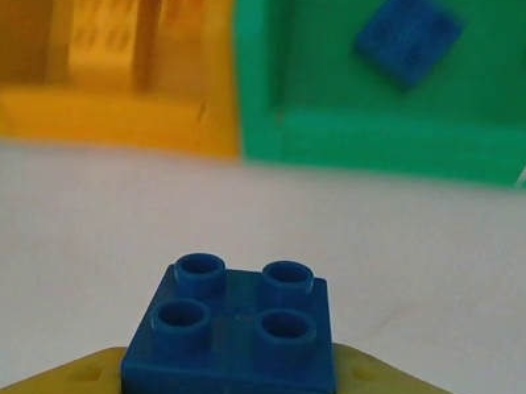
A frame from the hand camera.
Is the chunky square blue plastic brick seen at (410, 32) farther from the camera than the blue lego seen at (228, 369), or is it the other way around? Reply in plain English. Farther: the chunky square blue plastic brick
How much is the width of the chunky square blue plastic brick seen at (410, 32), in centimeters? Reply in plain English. Around 3 cm, I'd say.
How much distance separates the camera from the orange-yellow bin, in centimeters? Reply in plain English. 26 cm from the camera.
